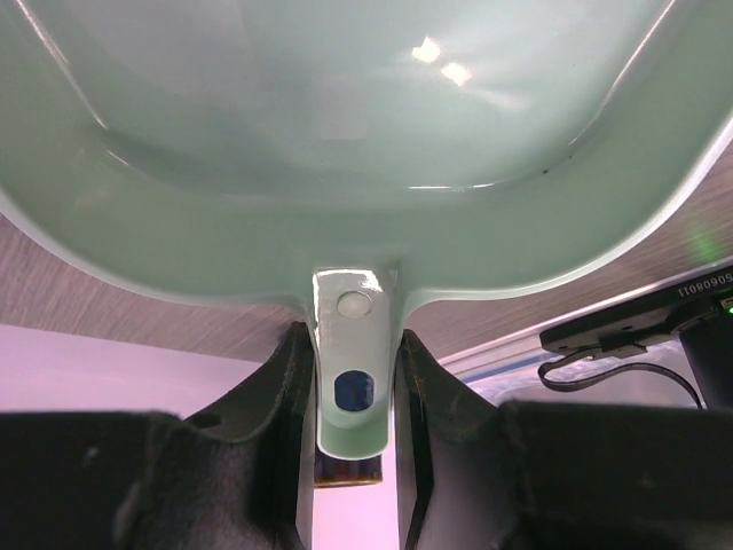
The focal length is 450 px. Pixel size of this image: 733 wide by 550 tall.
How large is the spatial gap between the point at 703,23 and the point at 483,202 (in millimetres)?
58

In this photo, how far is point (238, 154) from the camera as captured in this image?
0.384 ft

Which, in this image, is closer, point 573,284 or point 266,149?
point 266,149

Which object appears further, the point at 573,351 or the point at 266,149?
the point at 573,351

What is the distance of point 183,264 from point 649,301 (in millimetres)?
246

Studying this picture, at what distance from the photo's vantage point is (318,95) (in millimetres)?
107

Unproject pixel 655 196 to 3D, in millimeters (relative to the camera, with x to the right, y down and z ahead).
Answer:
(61, -17, 95)

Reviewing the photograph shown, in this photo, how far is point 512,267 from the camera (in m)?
0.111

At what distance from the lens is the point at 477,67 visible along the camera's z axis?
0.104 m

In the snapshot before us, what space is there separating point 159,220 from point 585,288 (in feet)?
0.662

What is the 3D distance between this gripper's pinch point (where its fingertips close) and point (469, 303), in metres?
0.103

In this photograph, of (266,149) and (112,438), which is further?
(266,149)

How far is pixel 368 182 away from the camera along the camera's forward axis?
0.124 meters

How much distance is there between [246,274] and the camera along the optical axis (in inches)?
4.48

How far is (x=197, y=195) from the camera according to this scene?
0.402 ft

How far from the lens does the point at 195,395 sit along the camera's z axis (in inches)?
13.66

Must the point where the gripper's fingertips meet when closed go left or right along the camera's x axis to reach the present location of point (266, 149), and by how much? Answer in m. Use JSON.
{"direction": "left", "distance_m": 0.023}

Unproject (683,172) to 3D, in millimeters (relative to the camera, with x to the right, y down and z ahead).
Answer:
(64, -21, 90)

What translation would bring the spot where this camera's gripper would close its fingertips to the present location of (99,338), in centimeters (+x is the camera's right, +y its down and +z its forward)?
(-14.4, 1.5, 9.6)

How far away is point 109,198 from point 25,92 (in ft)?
0.086

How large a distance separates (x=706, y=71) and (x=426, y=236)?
6.7 cm

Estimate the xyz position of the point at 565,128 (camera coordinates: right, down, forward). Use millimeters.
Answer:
(50, -38, 114)

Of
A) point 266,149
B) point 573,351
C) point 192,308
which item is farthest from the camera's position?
point 573,351

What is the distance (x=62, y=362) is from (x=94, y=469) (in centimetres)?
29.8

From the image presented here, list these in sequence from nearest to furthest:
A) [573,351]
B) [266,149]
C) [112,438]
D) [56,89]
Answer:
[112,438] < [56,89] < [266,149] < [573,351]

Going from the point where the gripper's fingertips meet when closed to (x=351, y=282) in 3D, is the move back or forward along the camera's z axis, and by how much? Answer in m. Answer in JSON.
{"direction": "back", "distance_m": 0.039}

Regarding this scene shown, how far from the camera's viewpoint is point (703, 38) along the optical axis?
3.41 inches
